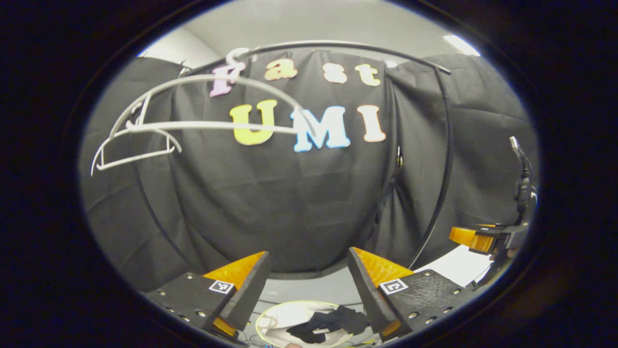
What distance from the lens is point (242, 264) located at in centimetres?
9.8

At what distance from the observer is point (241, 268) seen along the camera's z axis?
0.090m

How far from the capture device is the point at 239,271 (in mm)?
86

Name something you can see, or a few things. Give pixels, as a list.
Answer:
- black garment [326,325]
- curved black pole [447,160]
- black rail [338,44]

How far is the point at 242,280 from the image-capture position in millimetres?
73
